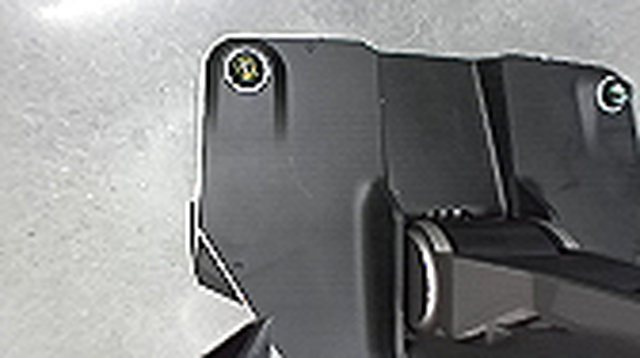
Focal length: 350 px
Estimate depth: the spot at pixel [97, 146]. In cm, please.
~66.5 cm.

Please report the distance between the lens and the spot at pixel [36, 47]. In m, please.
~0.654 m.

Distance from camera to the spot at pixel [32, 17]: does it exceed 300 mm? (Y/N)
Y.

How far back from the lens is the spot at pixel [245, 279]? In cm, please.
~39.0 cm.

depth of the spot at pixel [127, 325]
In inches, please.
~26.1 in.

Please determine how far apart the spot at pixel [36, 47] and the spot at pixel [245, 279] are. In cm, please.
~63.9 cm.

